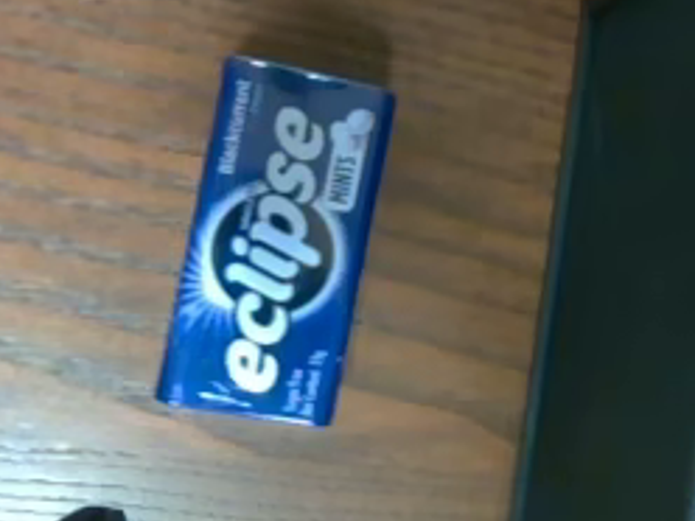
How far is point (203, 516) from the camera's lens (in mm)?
224

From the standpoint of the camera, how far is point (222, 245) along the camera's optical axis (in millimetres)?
199

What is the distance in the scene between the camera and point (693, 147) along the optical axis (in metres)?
0.170

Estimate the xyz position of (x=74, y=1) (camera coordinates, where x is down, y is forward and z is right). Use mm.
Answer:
(-60, 216, -62)

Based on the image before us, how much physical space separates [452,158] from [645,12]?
59 millimetres

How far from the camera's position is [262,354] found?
200mm

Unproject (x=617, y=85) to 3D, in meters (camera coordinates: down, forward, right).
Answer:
(-0.041, 0.209, 0.064)

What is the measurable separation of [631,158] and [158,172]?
11.0 centimetres

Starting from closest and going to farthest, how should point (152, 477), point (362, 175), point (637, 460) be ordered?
point (637, 460) < point (362, 175) < point (152, 477)

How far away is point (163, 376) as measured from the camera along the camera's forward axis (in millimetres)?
202

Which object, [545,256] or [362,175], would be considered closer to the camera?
[362,175]

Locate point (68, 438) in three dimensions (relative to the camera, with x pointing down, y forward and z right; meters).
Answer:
(0.041, 0.219, -0.064)

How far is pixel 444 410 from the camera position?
0.756 feet

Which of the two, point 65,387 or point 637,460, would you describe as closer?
point 637,460

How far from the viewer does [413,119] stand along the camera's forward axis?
0.227m

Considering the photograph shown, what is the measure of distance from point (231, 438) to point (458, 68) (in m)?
0.107

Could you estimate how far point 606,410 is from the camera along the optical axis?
0.191 m

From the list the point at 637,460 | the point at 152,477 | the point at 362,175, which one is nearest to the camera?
the point at 637,460

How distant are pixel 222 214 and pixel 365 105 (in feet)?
0.128

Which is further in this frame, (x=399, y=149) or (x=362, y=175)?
(x=399, y=149)

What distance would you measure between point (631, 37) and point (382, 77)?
2.40 inches

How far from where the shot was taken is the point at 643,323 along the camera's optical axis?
0.592ft

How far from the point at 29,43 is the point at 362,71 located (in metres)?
0.077
